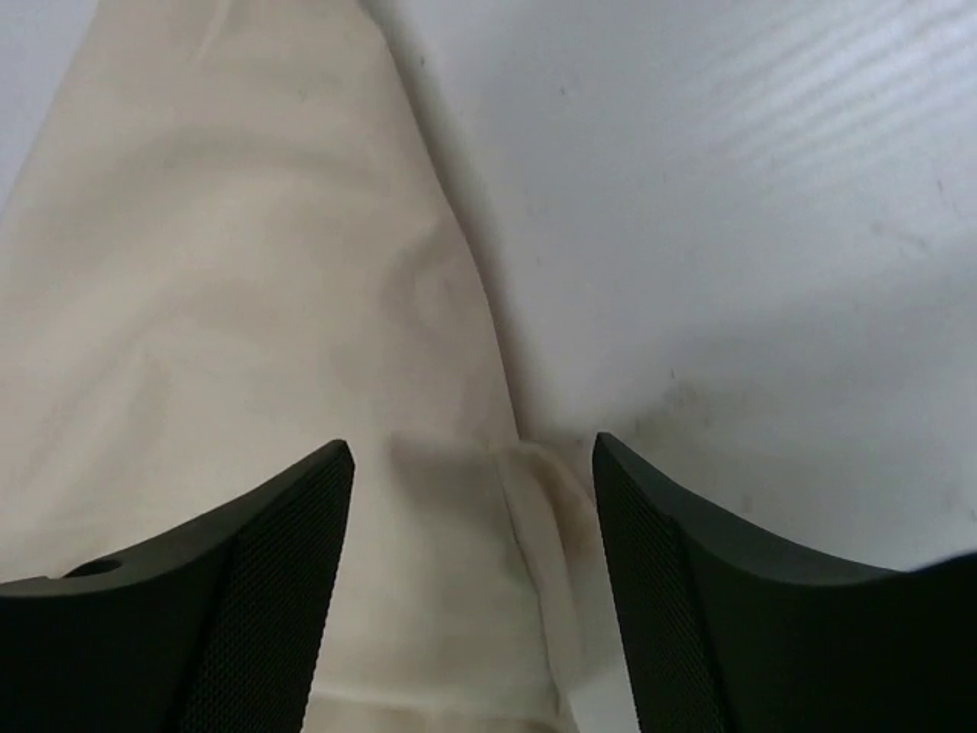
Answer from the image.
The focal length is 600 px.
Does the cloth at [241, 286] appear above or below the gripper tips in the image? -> Above.
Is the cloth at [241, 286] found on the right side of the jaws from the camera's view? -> No.
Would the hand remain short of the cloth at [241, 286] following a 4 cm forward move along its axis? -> Yes.
